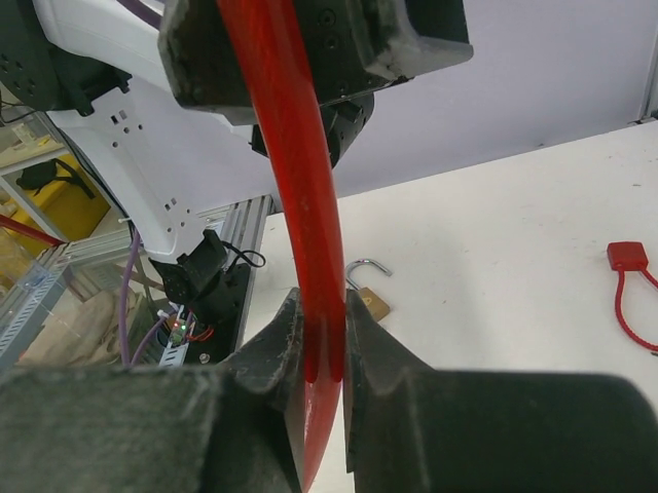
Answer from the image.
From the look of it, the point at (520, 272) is 20 inches from the camera.
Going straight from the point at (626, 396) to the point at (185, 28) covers 4 inches.
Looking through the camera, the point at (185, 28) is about 3 inches away.
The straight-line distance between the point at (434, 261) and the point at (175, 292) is 14 inches.
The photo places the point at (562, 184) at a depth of 24 inches.
